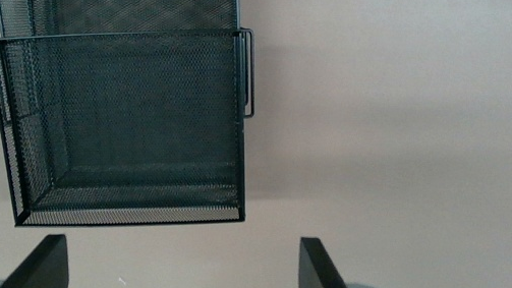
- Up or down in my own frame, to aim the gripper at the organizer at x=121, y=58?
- Shift up.
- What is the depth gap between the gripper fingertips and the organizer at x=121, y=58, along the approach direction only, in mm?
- Estimated 374 mm.
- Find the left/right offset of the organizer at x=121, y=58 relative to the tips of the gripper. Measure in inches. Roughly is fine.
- Estimate: 4 in left.
